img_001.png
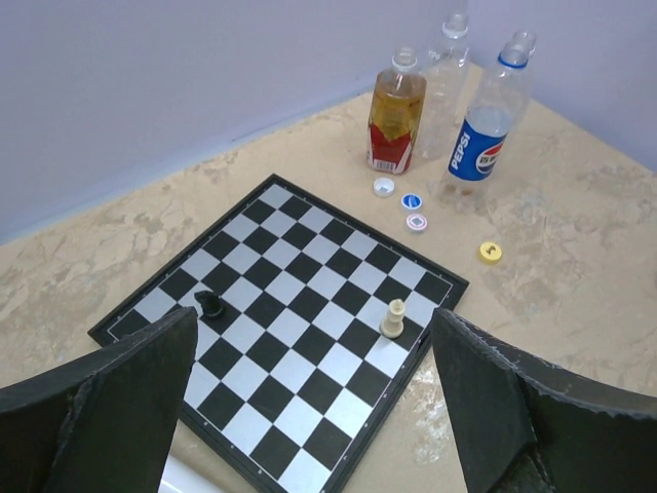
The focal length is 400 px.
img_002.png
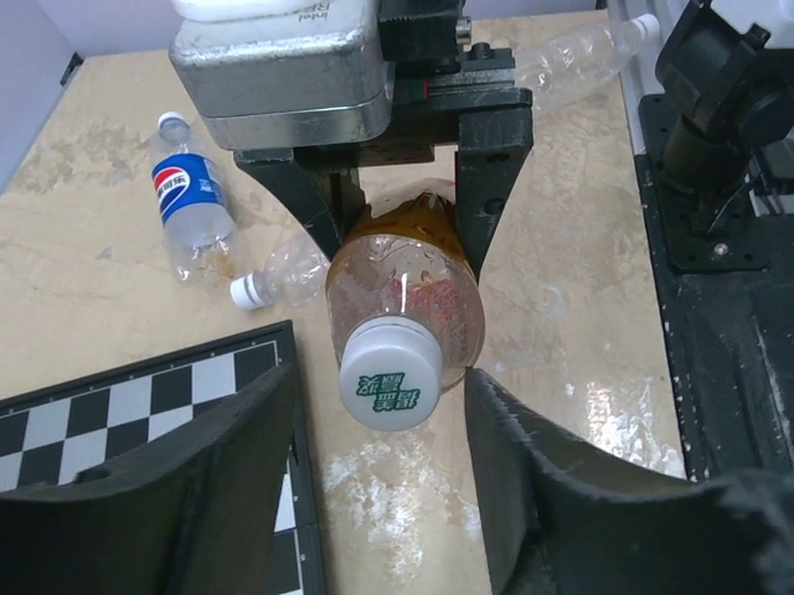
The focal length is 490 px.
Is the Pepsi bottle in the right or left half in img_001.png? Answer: right
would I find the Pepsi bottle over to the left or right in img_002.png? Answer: left
